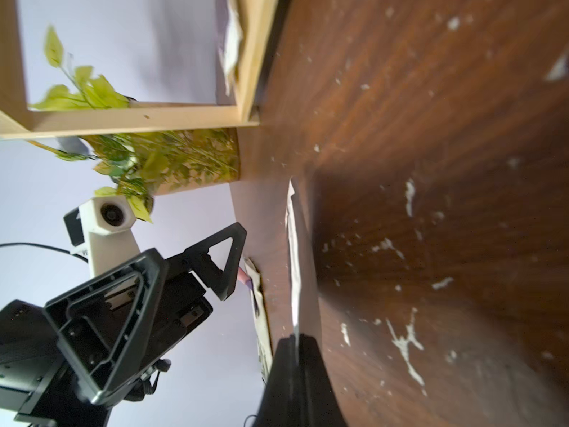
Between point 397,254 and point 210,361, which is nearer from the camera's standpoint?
point 397,254

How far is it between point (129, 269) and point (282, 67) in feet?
0.580

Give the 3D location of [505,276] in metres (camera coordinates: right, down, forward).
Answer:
(0.063, 0.017, 0.068)

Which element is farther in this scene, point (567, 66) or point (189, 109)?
point (189, 109)

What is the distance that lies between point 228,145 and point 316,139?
328 millimetres

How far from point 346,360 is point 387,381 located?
0.144ft

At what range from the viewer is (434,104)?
80mm

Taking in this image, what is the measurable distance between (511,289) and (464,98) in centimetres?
5.3

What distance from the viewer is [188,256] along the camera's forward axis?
259 mm

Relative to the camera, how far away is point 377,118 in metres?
0.105

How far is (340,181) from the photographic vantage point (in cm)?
14.0

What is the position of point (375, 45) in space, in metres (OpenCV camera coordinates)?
(0.037, -0.064, 0.100)

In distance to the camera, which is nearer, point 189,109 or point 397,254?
point 397,254

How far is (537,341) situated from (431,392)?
5.4 cm

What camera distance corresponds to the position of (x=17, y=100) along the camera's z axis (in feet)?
0.647

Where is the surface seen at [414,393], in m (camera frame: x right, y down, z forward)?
(0.060, 0.077, 0.111)

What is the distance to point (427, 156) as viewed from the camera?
0.086 metres

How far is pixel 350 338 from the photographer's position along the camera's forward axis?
15.9 centimetres

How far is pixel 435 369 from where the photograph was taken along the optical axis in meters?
0.097

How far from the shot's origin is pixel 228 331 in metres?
0.674

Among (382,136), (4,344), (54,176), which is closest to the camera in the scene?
(382,136)

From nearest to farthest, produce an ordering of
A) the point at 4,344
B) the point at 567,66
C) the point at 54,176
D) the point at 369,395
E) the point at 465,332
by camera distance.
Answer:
the point at 567,66, the point at 465,332, the point at 369,395, the point at 4,344, the point at 54,176

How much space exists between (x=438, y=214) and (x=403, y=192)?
0.054 feet
